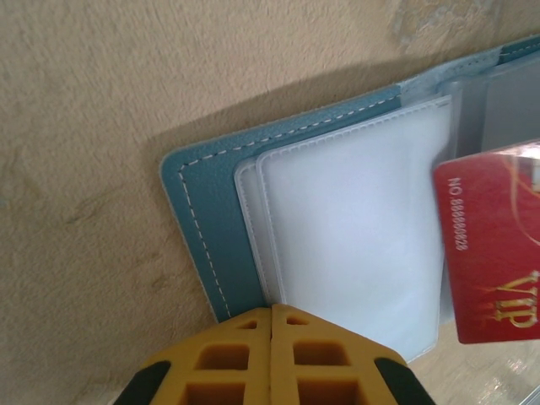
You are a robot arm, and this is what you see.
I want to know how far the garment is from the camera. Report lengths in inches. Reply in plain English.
I'd need a view that shows the garment, and this one doesn't.
